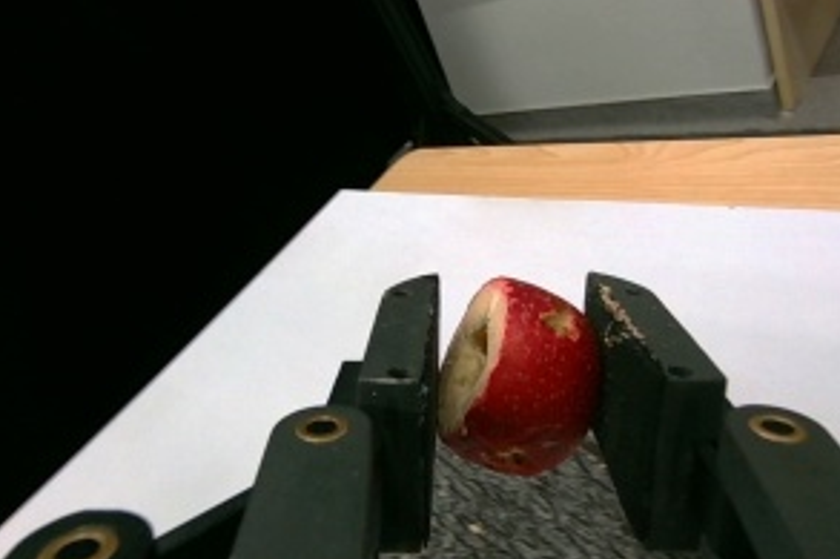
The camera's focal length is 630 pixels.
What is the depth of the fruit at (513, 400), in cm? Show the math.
Physical span ≈ 2.8 cm
Edges: (491, 469), (550, 292)
Span in pixels = √((550 − 491)² + (469 − 292)²) = 187 px
Distance from the camera = focal length × physical span / span in pixels = 630 × 2.8 / 187 = 9.4 cm
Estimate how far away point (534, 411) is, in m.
0.087
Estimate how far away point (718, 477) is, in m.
0.067
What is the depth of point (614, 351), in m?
0.089
